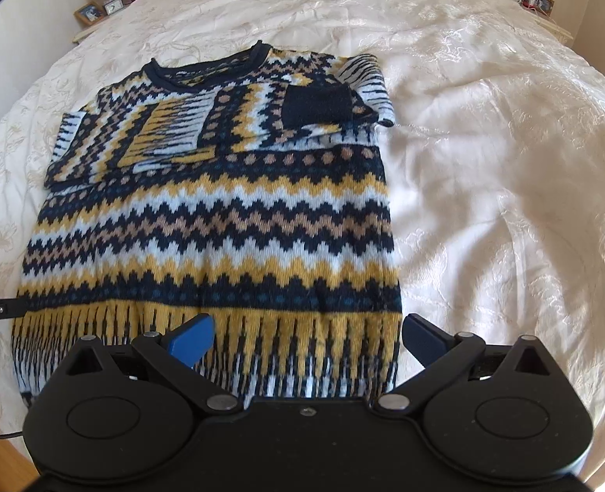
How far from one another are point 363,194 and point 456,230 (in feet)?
0.25

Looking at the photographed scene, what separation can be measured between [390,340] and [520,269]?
11.6 centimetres

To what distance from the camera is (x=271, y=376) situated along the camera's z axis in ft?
0.53

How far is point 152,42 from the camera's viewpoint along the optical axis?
387 mm

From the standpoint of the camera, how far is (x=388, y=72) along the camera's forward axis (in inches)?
11.43

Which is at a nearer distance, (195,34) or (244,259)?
(244,259)

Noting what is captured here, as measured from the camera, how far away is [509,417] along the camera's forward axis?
4.1cm

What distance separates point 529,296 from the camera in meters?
0.16

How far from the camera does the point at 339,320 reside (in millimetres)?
174

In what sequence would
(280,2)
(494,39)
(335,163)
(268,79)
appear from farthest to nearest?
(280,2) → (494,39) → (268,79) → (335,163)

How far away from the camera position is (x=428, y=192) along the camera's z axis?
8.54 inches

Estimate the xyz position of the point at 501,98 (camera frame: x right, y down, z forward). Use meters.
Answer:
(0.229, -0.171, 0.247)

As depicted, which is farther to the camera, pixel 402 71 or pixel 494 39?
pixel 494 39

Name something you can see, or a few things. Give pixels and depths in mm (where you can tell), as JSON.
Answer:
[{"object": "knitted sweater", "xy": [212, 227], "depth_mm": 209}, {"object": "clock", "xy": [114, 6]}, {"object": "cream floral bedspread", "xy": [501, 188], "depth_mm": 210}]

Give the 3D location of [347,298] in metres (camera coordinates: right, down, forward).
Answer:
(0.028, 0.033, 0.179)

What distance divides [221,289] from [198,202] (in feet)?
0.25

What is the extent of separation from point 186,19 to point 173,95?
0.38 metres

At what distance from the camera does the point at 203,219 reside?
0.706 ft
